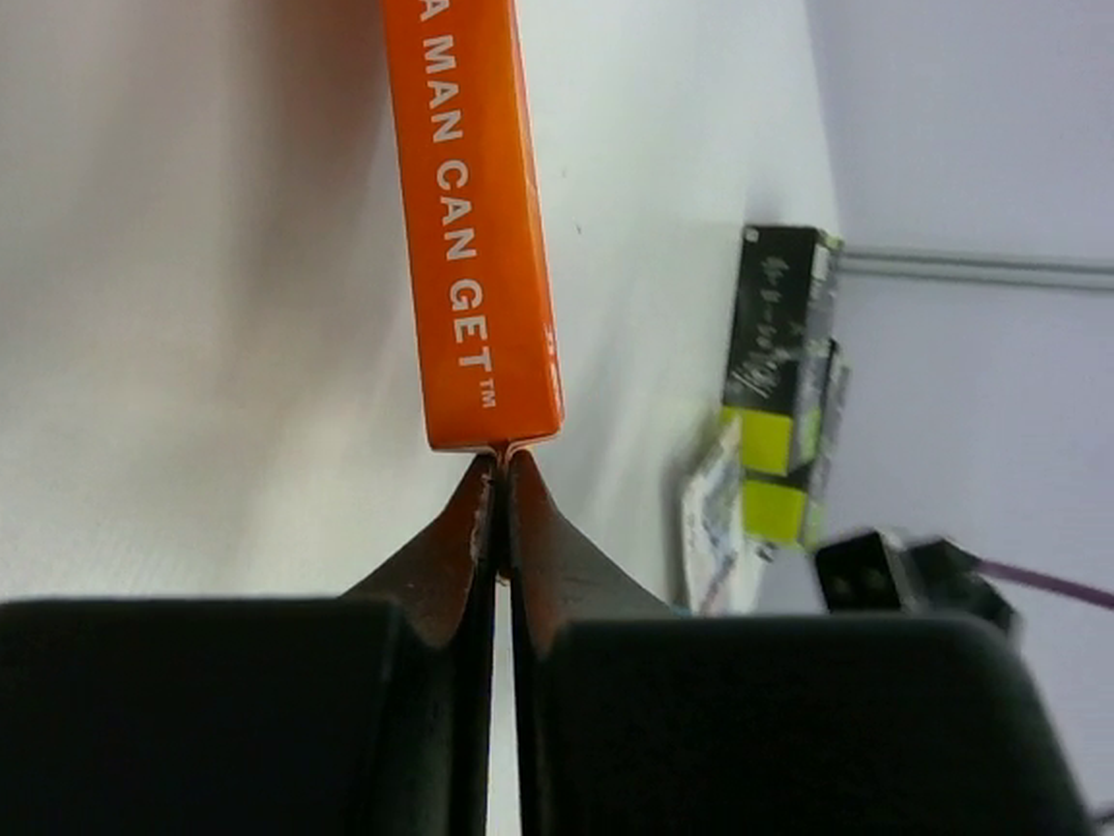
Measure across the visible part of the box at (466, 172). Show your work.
True size ≈ 2.5 cm
Opposite edges: (401, 180), (532, 166)
Size in pixels = √((532 − 401)² + (180 − 166)²) = 132 px
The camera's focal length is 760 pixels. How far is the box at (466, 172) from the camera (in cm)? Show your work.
Depth = focal length × true size / size in pixels = 760 × 2.5 / 132 = 14.4 cm
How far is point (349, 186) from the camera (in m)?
0.230
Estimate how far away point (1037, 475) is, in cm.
76.9
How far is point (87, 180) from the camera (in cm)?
16.6
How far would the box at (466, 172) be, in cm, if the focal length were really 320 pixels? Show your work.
Depth = focal length × true size / size in pixels = 320 × 2.5 / 132 = 6.1 cm
